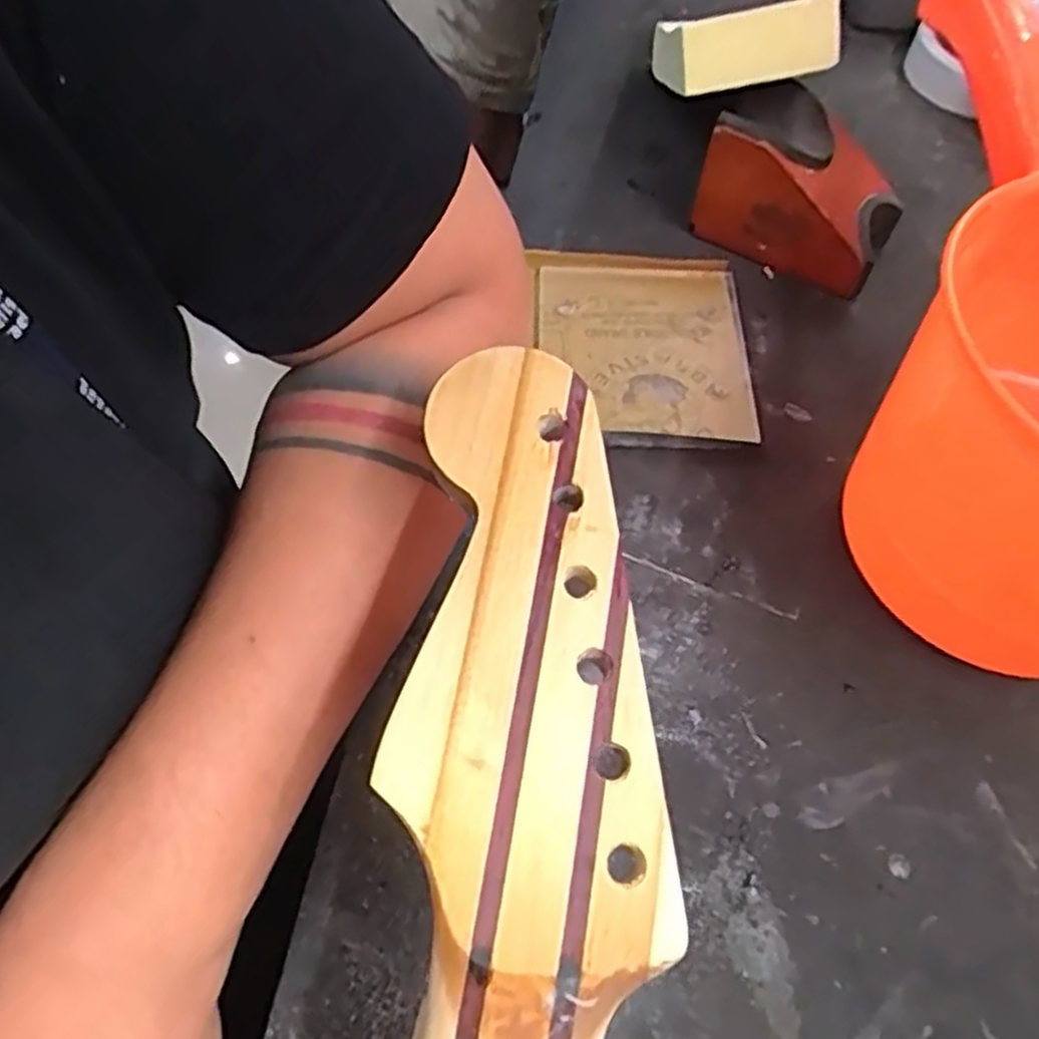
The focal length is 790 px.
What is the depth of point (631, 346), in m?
0.382
